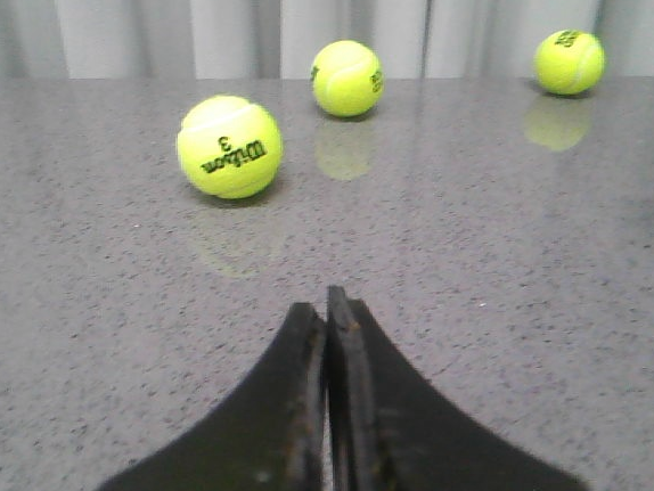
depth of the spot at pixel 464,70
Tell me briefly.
About 62.9 centimeters.
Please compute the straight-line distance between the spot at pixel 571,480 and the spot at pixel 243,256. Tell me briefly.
The distance is about 26.2 centimeters.
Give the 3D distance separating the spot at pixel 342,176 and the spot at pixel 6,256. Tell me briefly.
roughly 21.7 centimeters
